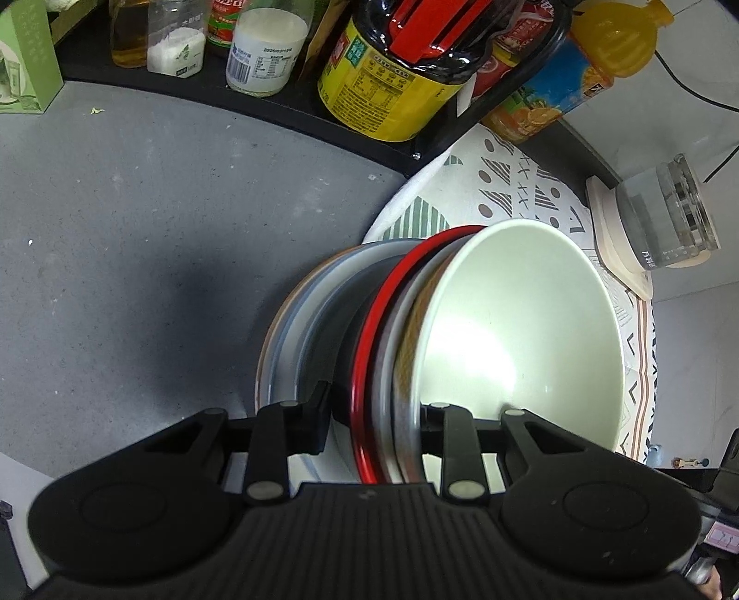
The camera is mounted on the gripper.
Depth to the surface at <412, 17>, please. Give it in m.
0.143m

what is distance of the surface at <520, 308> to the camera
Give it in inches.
7.2in

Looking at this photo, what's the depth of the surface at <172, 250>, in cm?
19.4cm

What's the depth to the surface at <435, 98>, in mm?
203mm

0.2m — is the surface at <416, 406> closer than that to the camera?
Yes

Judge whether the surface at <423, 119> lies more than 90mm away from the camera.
Yes

